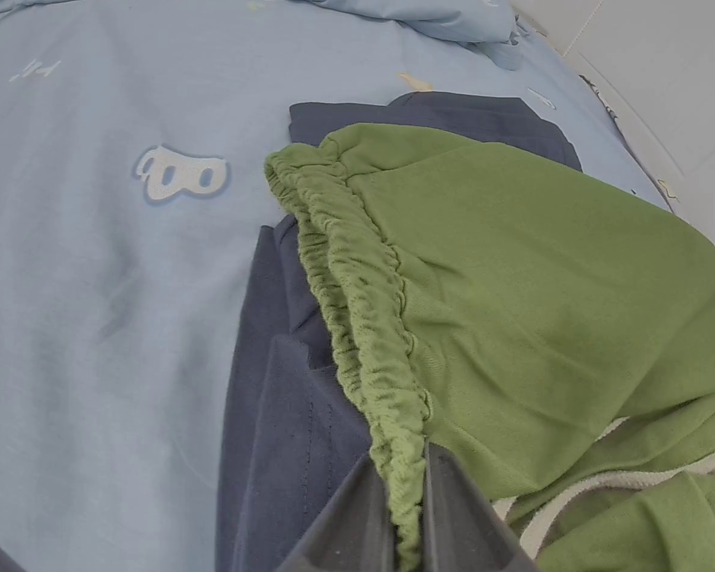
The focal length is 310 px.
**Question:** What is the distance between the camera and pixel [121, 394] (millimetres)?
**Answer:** Somewhere near 95 millimetres.

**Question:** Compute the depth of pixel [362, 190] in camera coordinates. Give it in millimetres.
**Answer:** Around 134 millimetres.

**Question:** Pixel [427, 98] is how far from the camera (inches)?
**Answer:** About 8.2 inches.

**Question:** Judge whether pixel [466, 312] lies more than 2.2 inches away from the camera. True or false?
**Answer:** true

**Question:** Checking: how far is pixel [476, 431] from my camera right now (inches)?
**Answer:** Looks like 3.9 inches.

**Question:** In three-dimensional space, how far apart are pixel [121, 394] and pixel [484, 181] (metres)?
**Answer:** I'd say 0.169 metres.

